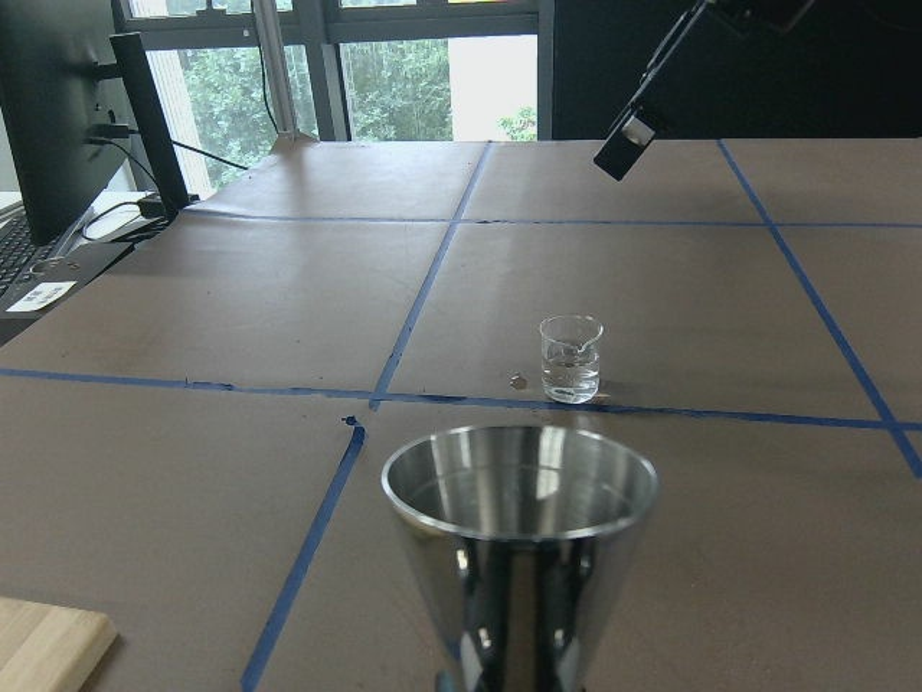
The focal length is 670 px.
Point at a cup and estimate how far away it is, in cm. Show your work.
Position in the image: (574, 371)
Edge pixels: (542, 358), (598, 358)
Span in pixels = 598 - 542 = 56 px
True span ~ 4.4 cm
Distance from the camera = focal length * true span / span in pixels = 670 * 4.4 / 56 = 52.6 cm
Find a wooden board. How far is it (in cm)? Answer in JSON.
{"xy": [52, 645], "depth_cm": 35.5}
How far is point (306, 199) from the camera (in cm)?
100.1
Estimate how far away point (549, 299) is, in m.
0.70
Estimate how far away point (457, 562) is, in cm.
20.7
